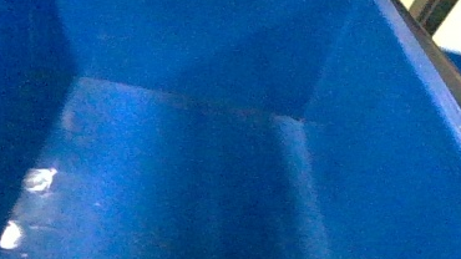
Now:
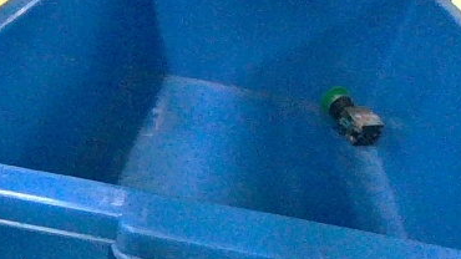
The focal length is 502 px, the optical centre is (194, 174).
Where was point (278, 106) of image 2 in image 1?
[204, 115]
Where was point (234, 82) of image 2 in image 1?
[156, 85]
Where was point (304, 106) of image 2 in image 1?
[233, 113]
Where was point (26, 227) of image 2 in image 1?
out of view
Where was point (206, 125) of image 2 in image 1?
[117, 145]
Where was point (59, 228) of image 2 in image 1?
out of view
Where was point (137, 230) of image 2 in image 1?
out of view
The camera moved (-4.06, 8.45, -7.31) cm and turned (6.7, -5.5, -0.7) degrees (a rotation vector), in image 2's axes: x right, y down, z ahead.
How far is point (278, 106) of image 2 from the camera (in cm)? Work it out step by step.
Match in image 1: (204, 115)
Lens distortion: small
Without the rotation = (204, 115) rotated by (-6.7, 5.5, 0.7) degrees = (253, 174)
Shift in y = 174 − 106 = 68 px
Pixels from centre = 174 − 174 = 0 px
Depth = (focal length × move down − pixels from centre × move ahead) / shift = (502 × 8.45 − 0 × (-7.31)) / 68 = (4241.9 − 0) / 68 = 4241.9 / 68 = 62.4 cm
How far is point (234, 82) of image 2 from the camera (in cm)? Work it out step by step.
Match in image 1: (156, 85)
Lens distortion: small
Without the rotation = (156, 85) rotated by (-6.7, 5.5, 0.7) degrees = (205, 145)
Shift in y = 145 − 82 = 63 px
Pixels from centre = 145 − 174 = -29 px
Depth = (focal length × move down − pixels from centre × move ahead) / shift = (502 × 8.45 − (-29) × (-7.31)) / 63 = (4241.9 − 211.99) / 63 = 4029.91 / 63 = 64.0 cm
